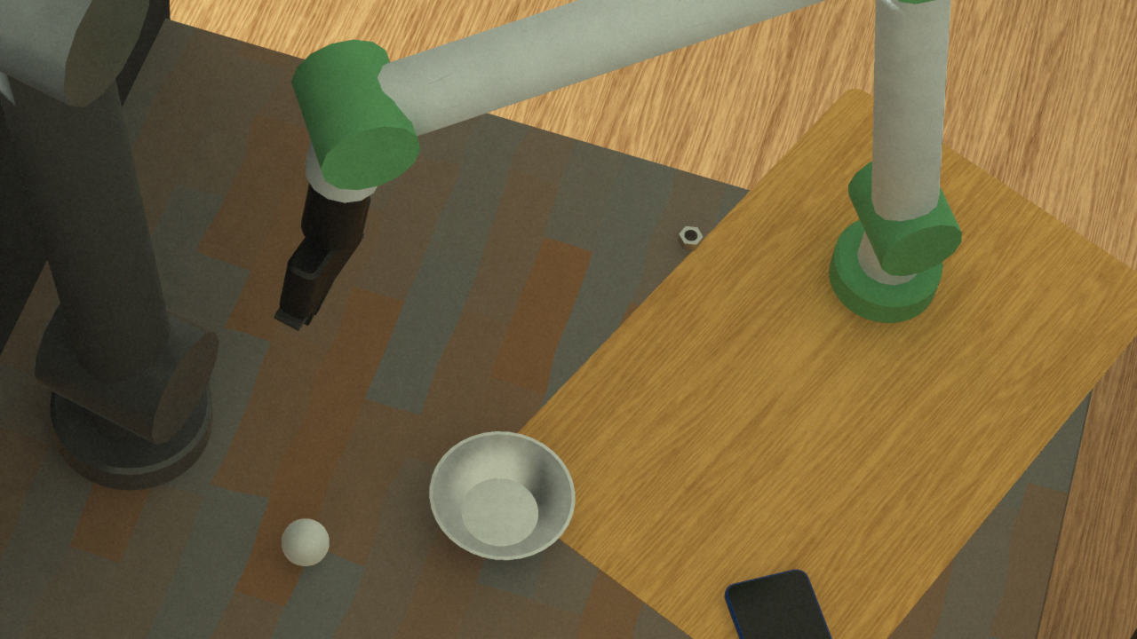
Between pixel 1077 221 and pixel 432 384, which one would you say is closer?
pixel 432 384

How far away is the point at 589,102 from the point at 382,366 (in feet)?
3.810

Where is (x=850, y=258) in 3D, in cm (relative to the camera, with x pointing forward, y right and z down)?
(248.4, 25.4, -5.5)

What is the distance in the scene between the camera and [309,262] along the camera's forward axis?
213.6cm

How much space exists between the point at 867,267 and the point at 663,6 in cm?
51.8

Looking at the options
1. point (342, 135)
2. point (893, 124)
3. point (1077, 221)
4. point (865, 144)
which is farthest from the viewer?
point (1077, 221)

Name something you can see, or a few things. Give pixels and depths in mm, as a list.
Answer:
- ball (305, 542): 2278 mm
- bowl (502, 495): 2356 mm

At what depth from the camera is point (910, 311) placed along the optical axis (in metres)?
2.480

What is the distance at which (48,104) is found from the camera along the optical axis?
1.830 meters

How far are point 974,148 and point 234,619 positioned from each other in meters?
1.563

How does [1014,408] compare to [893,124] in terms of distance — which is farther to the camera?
[1014,408]

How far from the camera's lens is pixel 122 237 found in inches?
79.66

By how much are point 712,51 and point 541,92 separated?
1564 mm

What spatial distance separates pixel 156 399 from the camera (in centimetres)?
222.0

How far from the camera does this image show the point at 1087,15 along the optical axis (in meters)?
3.674

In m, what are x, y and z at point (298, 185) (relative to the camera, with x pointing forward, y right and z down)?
(2.514, -0.247, -0.122)

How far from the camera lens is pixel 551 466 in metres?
2.351

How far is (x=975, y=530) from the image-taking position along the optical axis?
238.5 cm
